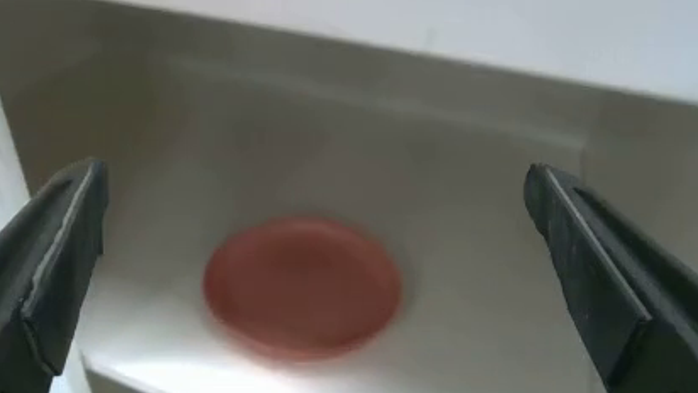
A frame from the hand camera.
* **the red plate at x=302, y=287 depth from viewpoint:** 47.5 cm
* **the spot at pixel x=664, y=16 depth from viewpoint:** 16.1 cm
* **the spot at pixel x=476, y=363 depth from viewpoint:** 44.2 cm
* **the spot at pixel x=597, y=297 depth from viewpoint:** 10.3 cm
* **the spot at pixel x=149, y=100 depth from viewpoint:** 70.7 cm
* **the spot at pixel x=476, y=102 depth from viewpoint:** 71.4 cm
